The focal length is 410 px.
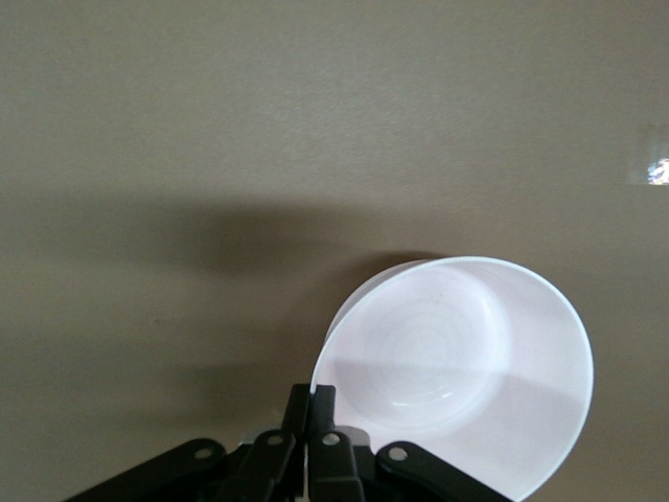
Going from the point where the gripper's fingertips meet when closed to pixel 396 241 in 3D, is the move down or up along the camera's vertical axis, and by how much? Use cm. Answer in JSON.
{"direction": "up", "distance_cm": 6.9}

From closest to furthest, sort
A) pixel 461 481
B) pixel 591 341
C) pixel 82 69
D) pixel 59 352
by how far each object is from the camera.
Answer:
pixel 461 481
pixel 82 69
pixel 59 352
pixel 591 341

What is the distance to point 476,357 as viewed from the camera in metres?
0.200

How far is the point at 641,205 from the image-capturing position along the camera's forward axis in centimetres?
19.4

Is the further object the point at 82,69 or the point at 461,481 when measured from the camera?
the point at 82,69

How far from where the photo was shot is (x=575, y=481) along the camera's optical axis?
0.737 ft

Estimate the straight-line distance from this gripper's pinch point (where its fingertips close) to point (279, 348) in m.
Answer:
0.042

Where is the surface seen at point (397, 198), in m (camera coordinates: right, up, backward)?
(0.027, 0.026, -0.183)

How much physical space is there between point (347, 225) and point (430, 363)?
8.1 cm

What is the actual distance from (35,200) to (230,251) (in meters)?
0.084

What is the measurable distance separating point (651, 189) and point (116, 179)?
24.7 centimetres

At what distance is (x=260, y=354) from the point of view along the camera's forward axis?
198mm

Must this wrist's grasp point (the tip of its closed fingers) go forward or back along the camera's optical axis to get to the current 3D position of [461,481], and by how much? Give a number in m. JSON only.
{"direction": "back", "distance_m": 0.066}

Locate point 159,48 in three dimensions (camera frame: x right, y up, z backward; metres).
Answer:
(-0.072, 0.084, -0.162)

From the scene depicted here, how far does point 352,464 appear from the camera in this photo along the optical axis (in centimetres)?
10.4

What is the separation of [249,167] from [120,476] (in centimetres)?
12.0

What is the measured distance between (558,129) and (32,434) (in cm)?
28.5

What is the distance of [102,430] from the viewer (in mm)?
196

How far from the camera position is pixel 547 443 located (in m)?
0.166

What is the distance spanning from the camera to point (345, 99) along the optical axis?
0.176 meters

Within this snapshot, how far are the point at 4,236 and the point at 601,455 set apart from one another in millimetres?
316

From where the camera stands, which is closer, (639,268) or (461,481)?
(461,481)

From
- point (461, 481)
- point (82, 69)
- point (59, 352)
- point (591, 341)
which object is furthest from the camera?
point (591, 341)

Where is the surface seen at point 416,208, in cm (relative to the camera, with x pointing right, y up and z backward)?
(3.6, 2.1, -18.5)

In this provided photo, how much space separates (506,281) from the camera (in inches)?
6.79

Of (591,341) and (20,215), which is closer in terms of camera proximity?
(20,215)

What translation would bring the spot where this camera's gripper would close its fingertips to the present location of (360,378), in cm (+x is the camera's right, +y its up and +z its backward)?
(2.1, 0.2, -3.5)
